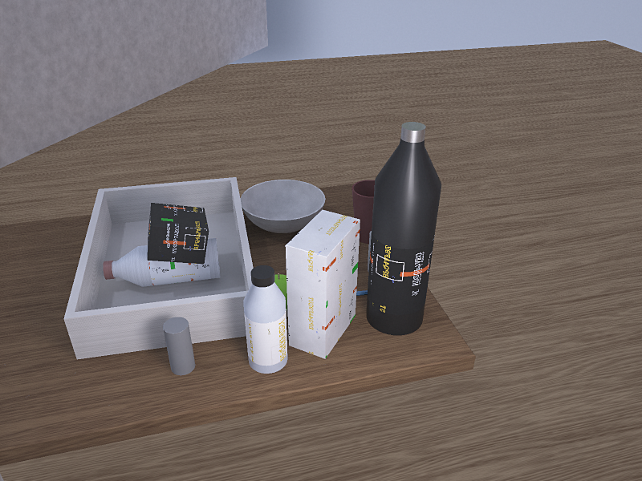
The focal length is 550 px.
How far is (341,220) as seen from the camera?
763 millimetres

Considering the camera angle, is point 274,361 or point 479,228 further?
point 479,228

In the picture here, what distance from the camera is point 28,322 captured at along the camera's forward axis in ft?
2.770

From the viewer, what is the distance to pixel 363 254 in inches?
39.55

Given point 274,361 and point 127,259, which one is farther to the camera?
point 127,259

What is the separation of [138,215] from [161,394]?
460 mm

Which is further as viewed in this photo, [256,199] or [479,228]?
[479,228]

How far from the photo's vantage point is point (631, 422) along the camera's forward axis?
5.752 feet

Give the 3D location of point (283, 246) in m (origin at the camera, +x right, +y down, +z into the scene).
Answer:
(-0.069, 0.011, 1.025)

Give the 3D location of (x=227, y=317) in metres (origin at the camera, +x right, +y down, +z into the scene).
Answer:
(-0.134, 0.111, 0.796)

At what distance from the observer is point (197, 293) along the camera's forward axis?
901mm

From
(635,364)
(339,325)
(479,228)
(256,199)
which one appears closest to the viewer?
(339,325)

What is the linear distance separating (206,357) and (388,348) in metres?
0.260

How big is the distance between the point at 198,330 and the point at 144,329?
0.074 metres

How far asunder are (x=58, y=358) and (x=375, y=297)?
0.459 metres

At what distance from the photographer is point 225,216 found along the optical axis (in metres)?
1.111

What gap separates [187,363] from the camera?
74.9cm

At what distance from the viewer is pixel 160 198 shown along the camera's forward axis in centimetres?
107.5

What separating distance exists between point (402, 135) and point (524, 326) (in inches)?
65.05

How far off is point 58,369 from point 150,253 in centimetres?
20.5

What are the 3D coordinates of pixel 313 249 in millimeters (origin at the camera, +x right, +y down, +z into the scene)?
(-10, 12, 701)

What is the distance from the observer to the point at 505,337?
207.8 centimetres

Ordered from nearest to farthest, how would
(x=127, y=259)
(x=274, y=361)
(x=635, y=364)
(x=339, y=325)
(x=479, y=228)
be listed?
(x=274, y=361) → (x=339, y=325) → (x=127, y=259) → (x=635, y=364) → (x=479, y=228)
